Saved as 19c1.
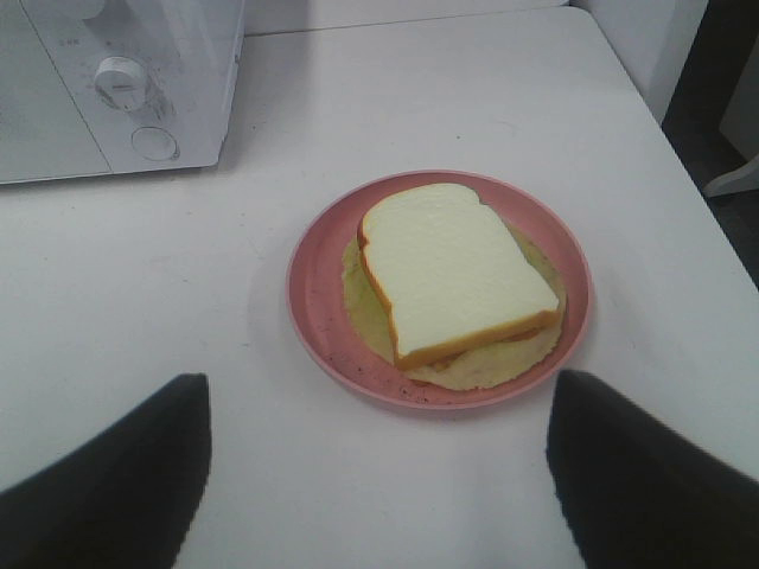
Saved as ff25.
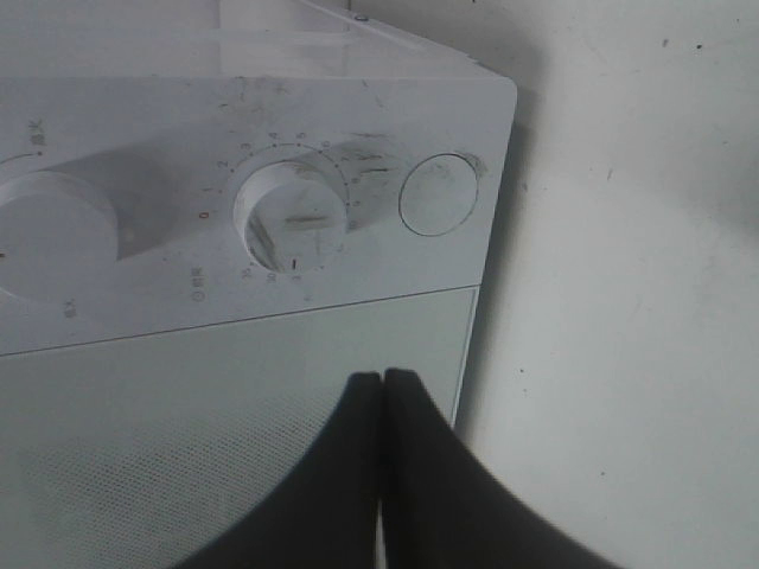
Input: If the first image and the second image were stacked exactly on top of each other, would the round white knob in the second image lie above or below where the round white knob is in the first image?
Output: below
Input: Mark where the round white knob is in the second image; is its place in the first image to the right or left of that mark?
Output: left
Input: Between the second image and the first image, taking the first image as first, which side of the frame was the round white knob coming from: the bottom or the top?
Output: the top
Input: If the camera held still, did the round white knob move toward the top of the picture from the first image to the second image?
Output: no
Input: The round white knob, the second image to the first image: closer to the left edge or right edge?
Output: left edge
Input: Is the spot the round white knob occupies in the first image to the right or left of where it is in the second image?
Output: left
